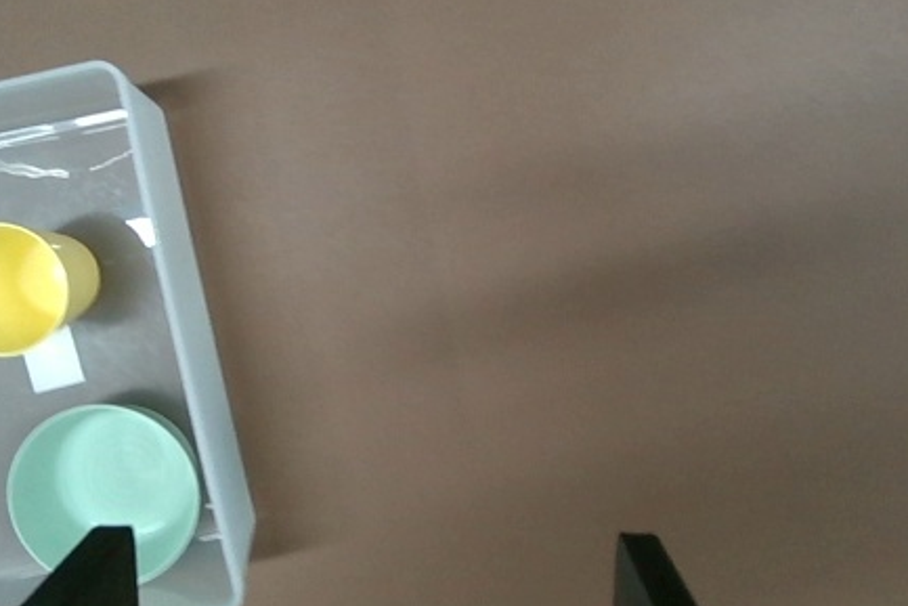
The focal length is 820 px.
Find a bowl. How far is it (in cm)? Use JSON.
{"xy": [105, 491], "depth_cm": 55.3}
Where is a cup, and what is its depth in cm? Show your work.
Location: (5, 288)
Edges: (15, 225), (15, 355)
Apparent span = 355 - 225 = 130 px
Physical span ≈ 7.7 cm
Depth = focal length * physical span / apparent span = 820 * 7.7 / 130 = 48.6 cm
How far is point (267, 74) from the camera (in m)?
0.538
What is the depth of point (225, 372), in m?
0.553
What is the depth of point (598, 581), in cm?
57.2
